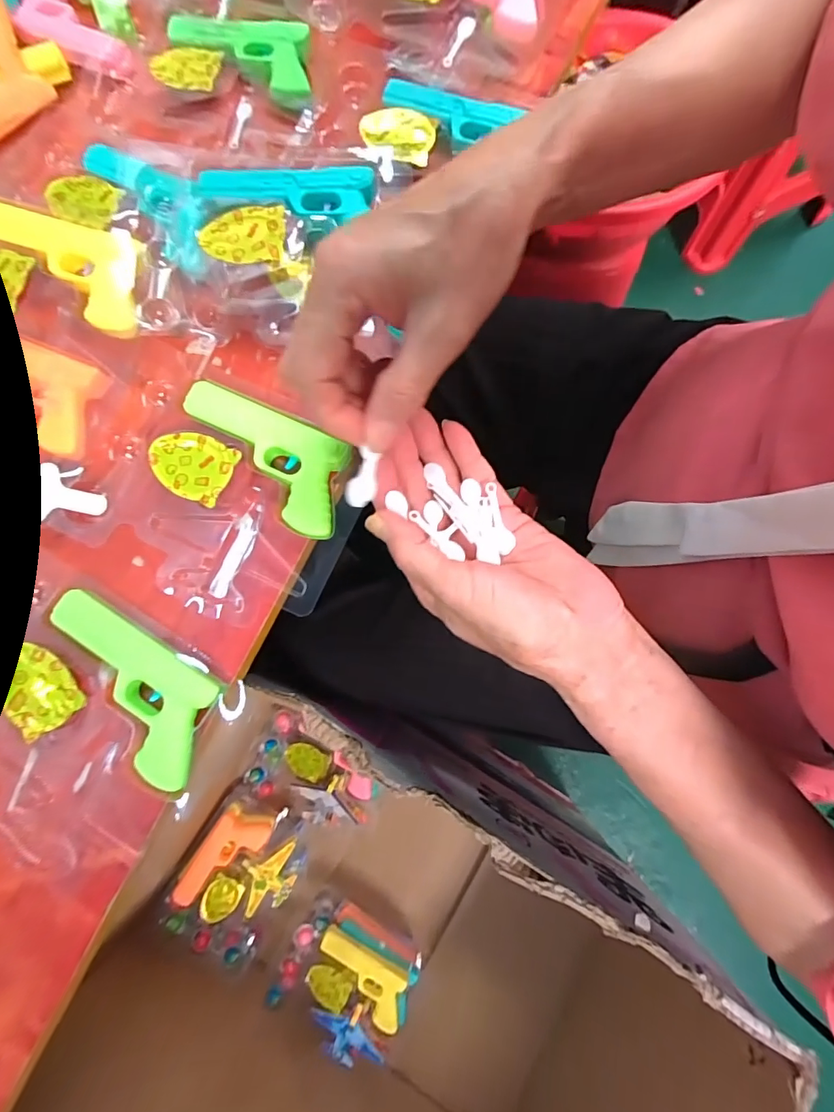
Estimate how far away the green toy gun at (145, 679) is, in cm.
26.5
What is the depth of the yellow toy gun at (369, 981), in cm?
54.2
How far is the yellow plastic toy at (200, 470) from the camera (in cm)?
28.6
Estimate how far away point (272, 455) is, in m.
0.280
